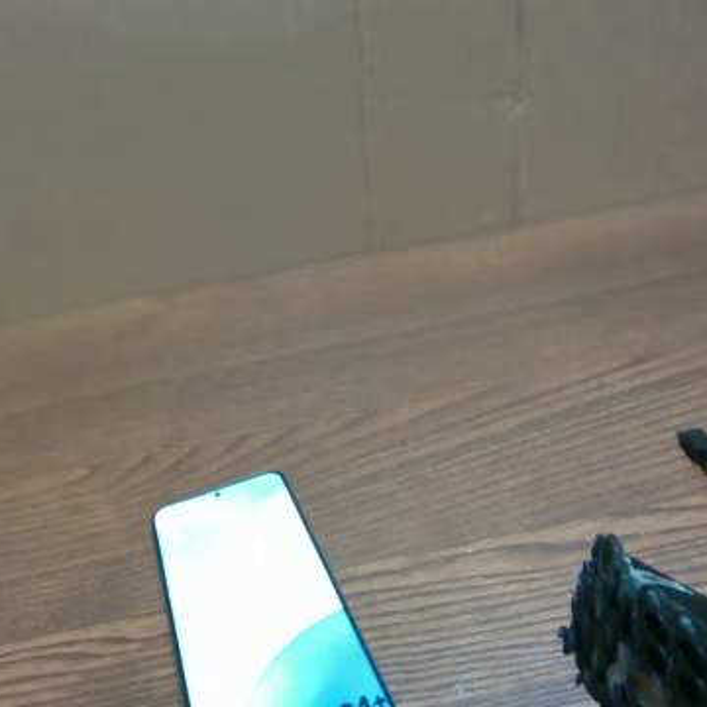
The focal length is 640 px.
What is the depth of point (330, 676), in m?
0.249
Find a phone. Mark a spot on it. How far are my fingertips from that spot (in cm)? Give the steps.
Where the fingertips would meet: at (277, 580), depth ≈ 9.5 cm
Phone: at (268, 637), depth ≈ 26.9 cm
Ahead = object depth - fingertip depth = 26.9 - 9.5 = 17.4 cm
Right of the fingertips ≈ -0.6 cm
Down from the fingertips ≈ 8.6 cm
Total distance = sqrt(ahead^2 + right^2 + down^2) = sqrt(17.4^2 + (-0.6)^2 + 8.6^2) = 19.4 cm
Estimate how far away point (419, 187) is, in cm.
61.1
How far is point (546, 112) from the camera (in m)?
0.593
